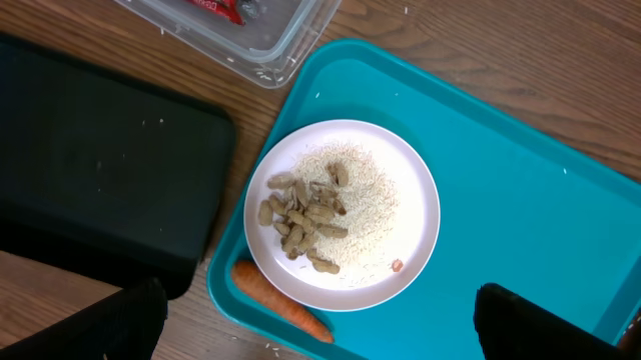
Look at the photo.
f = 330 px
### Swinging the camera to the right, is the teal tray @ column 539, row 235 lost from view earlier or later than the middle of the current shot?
later

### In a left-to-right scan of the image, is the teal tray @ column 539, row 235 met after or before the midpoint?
after

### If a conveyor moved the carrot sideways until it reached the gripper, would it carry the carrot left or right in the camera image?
right

